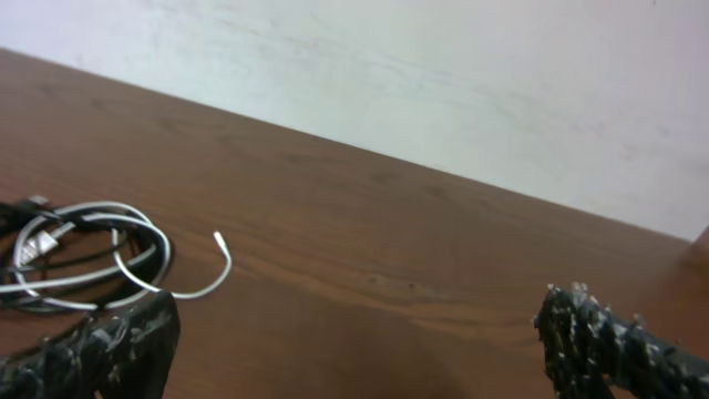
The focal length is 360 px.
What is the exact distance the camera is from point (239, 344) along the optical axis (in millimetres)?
268

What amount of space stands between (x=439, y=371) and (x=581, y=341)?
0.235m

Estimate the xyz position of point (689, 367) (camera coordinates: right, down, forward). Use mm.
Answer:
(57, 29, 61)

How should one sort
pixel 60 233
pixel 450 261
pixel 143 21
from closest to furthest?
pixel 60 233 < pixel 450 261 < pixel 143 21

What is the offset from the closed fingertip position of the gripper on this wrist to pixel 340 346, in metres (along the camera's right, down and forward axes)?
(-0.008, 0.083, 0.191)

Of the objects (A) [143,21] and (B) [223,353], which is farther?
(A) [143,21]

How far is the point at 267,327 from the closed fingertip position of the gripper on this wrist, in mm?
213

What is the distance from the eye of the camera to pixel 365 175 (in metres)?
0.540

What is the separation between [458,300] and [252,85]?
45.8cm

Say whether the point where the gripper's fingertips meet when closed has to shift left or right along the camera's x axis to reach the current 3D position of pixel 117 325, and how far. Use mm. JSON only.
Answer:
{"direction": "left", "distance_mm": 48}

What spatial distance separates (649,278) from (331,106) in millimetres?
516

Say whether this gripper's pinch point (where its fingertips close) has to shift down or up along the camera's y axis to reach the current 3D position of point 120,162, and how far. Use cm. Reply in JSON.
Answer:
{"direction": "up", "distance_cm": 7.7}

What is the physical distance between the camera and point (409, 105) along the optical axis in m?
0.570

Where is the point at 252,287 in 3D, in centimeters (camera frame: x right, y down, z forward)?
(-8.7, 7.9, 31.6)

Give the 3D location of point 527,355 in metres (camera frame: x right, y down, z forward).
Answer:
(0.159, 0.141, 0.321)

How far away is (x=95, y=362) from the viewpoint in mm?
65

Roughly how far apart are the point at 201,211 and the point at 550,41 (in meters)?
0.510

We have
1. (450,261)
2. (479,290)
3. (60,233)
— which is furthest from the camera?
(450,261)

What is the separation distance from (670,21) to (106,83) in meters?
0.845

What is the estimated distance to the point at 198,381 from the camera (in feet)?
0.781

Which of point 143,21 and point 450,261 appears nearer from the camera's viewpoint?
point 450,261

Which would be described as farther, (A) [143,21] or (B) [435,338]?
(A) [143,21]

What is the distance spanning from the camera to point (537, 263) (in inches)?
17.72

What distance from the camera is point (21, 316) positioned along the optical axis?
24.8 centimetres

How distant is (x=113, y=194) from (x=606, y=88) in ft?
2.148

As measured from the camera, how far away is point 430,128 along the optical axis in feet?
1.912

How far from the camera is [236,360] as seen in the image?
0.841 feet
